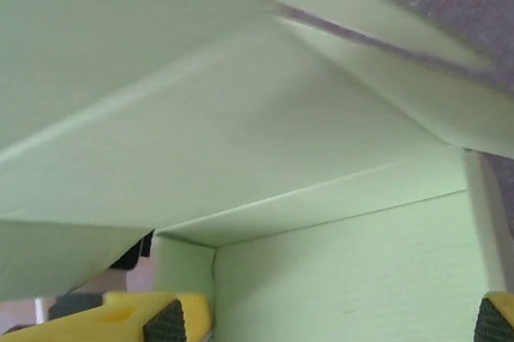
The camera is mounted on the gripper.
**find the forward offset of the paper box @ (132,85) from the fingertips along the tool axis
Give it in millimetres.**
22 mm.

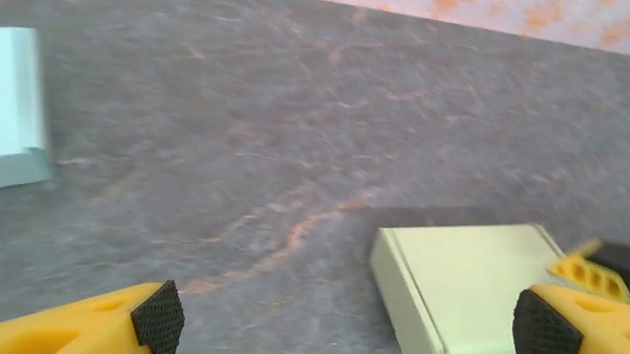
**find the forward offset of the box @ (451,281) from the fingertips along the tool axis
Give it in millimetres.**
155 mm.

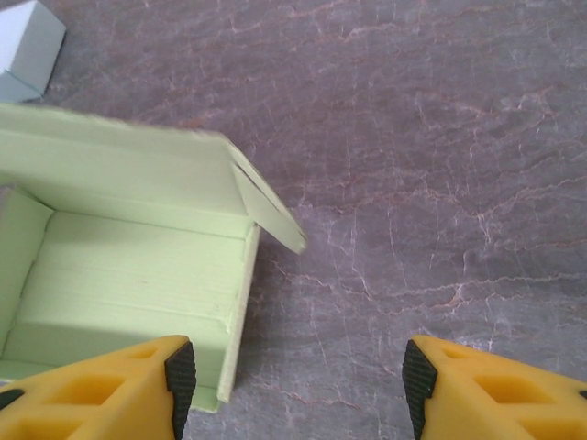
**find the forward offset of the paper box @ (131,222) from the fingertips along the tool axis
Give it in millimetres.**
157 mm.

